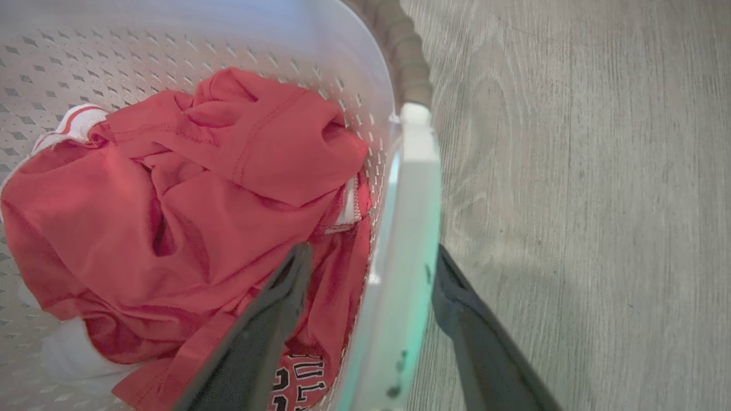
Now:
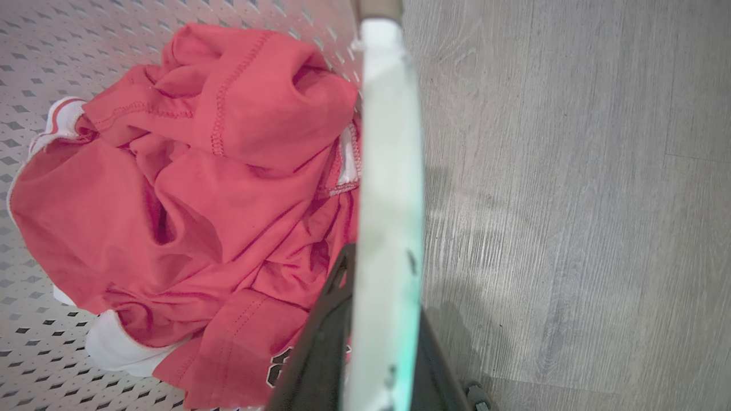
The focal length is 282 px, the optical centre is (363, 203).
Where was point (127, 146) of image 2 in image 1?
moved
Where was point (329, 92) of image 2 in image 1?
moved
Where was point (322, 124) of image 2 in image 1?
moved
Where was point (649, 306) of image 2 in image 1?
out of view
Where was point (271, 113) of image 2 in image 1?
moved
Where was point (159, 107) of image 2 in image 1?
moved
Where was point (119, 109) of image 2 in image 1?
moved
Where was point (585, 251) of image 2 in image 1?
out of view
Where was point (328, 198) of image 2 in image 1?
moved
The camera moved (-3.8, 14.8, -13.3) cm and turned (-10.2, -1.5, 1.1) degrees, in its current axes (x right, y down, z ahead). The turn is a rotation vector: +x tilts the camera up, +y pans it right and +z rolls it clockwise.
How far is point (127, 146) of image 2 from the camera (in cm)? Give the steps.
Match in image 1: it moved, so can't triangulate
Depth ≈ 15.2 cm
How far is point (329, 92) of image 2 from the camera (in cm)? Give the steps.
Match in image 1: it moved, so can't triangulate
Depth ≈ 12.7 cm
